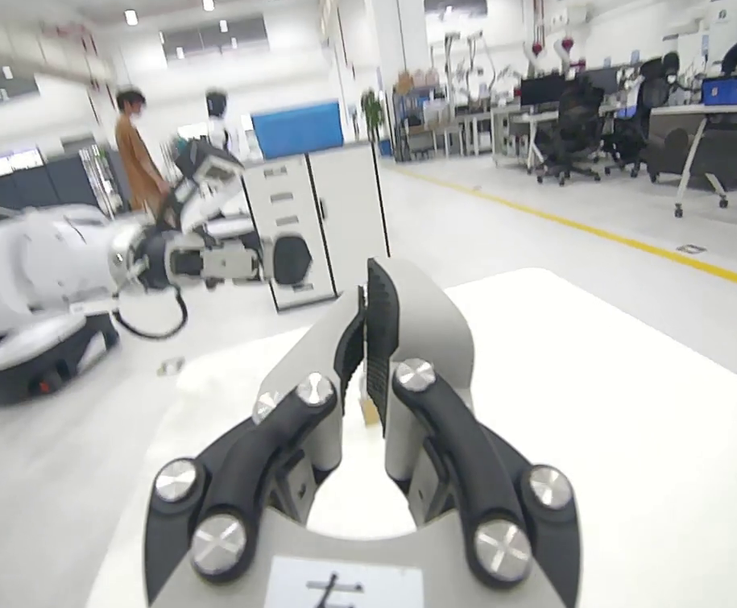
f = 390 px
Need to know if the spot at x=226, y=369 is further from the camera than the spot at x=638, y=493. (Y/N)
Y.
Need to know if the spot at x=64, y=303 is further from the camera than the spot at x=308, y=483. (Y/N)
Y.
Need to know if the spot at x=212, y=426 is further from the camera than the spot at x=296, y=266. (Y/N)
Y.
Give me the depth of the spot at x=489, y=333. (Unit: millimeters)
506 mm.
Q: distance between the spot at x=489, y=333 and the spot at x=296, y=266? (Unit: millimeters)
277 mm.
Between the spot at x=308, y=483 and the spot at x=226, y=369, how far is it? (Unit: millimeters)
528 mm.
